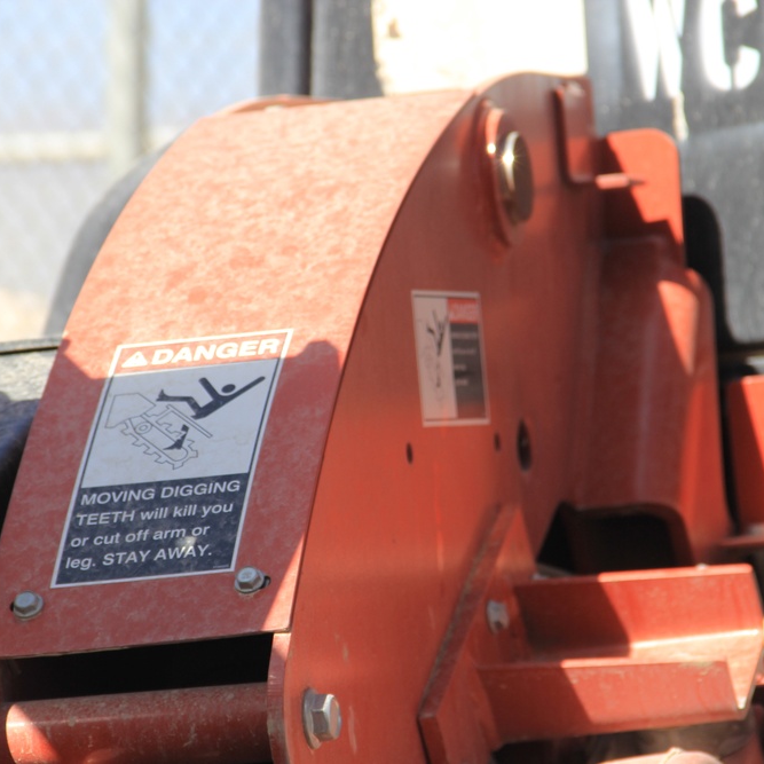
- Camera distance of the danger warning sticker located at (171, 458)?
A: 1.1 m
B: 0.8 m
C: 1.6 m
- A: 1.1 m
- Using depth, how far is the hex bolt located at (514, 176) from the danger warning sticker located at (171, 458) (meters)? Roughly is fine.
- 0.3 m
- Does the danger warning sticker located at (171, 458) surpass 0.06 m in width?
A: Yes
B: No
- A: Yes
